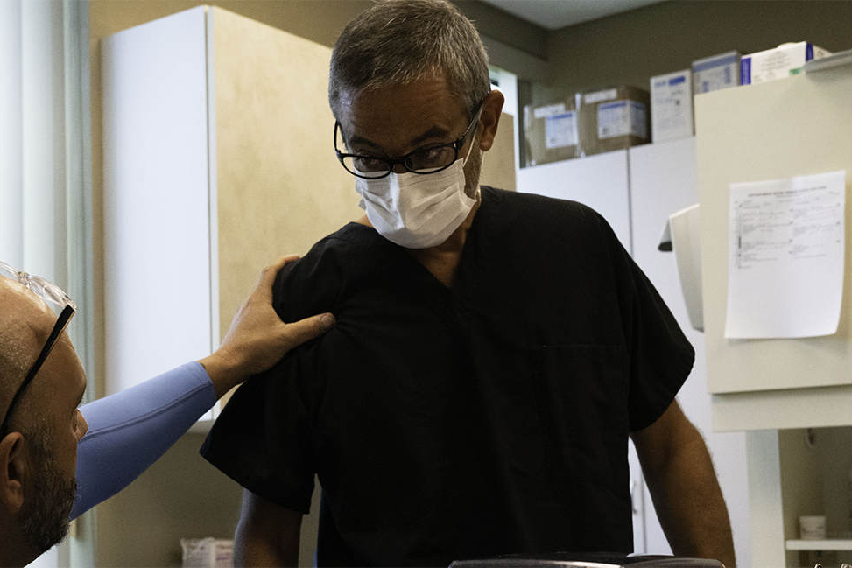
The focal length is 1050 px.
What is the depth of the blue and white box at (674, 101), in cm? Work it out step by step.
Opposite edges: (670, 73), (673, 140)
Real size ≈ 26.1 cm
Apparent size = sqrt((673 - 670)^2 + (140 - 73)^2) = 67 px
Distance = focal length * real size / apparent size = 1050 * 26.1 / 67 = 409.0 cm
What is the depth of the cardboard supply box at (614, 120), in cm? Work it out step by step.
Opposite edges: (577, 120), (649, 120)
Real size ≈ 28.4 cm
Apparent size = 649 - 577 = 72 px
Distance = focal length * real size / apparent size = 1050 * 28.4 / 72 = 414.2 cm
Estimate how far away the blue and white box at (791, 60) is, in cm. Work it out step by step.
Opposite edges: (740, 77), (830, 52)
Real size ≈ 19.5 cm
Apparent size = sqrt((830 - 740)^2 + (77 - 52)^2) = 93 px
Distance = focal length * real size / apparent size = 1050 * 19.5 / 93 = 220.2 cm
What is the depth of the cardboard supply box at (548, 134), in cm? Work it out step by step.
Opposite edges: (574, 95), (528, 165)
Real size ≈ 34.9 cm
Apparent size = sqrt((574 - 528)^2 + (165 - 95)^2) = 84 px
Distance = focal length * real size / apparent size = 1050 * 34.9 / 84 = 436.2 cm
